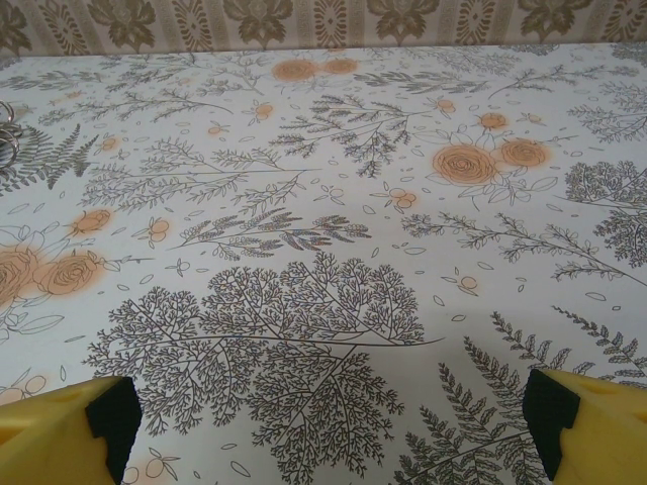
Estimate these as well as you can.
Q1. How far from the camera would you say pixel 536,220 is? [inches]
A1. approximately 8.7 in

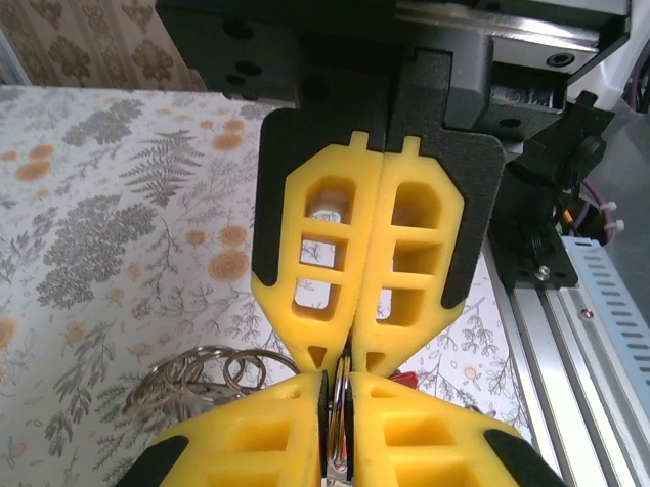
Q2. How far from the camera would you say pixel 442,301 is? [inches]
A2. approximately 3.7 in

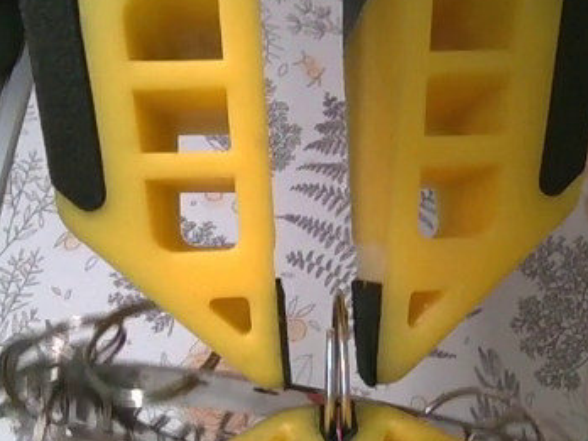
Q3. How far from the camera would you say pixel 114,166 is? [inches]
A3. approximately 3.2 in

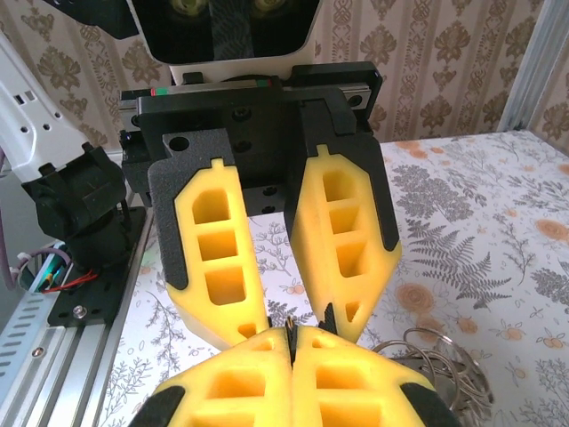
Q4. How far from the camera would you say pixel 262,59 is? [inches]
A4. approximately 4.9 in

